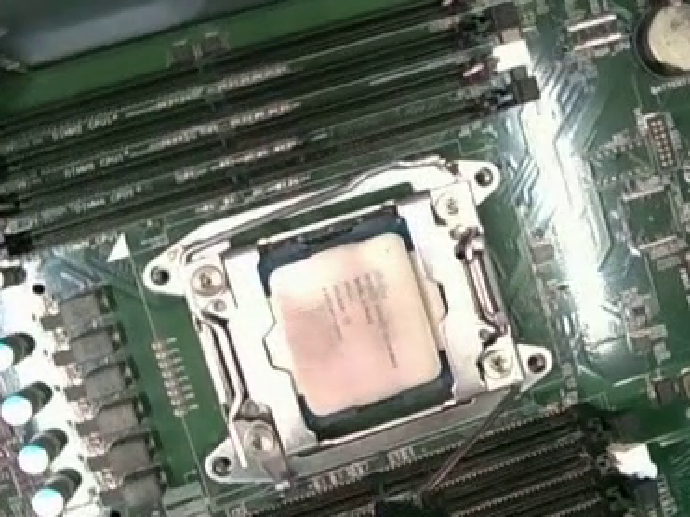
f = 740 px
(1) How far off is the cpu cover at pixel <465, 276> from the surface at <371, 469>, in inches? Just the number.
Solution: 2.4
(2) Compute the depth of the surface at <23, 488> in camera coordinates. Answer in inches. Just the number.
Solution: 8.1
(3) Estimate how far from the lens the surface at <423, 292> is. Answer in inches. Just the number.
Solution: 8.0
(4) From where this photo was taken, how far away is the cpu cover at pixel <465, 276>, in inches? Just the number.
Solution: 8.1
(5) Work out how far the surface at <371, 469> is from the camera's viewpoint. Answer in inches. Just the number.
Solution: 8.3
(6) Report the depth value at the surface at <488, 508>. Answer in inches. Just the number.
Solution: 8.3
(7) What depth does the camera see the surface at <252, 244> at, in inches? Just the number.
Solution: 7.9
